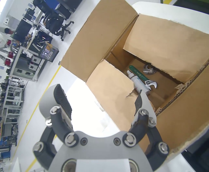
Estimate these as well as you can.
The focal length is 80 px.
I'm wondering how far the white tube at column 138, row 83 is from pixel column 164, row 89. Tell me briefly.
Somewhere around 9.6 centimetres.
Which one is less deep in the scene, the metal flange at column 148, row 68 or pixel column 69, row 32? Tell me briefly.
Looks like the metal flange at column 148, row 68.
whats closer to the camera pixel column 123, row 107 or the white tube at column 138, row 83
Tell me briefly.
Should be pixel column 123, row 107.
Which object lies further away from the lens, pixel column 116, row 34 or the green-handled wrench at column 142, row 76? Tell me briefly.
The green-handled wrench at column 142, row 76, I'd say.
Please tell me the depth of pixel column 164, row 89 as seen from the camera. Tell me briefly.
Somewhere near 29.1 centimetres.
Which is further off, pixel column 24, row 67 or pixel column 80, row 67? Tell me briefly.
It's pixel column 24, row 67.
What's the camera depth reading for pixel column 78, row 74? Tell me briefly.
Estimated at 31.8 centimetres.
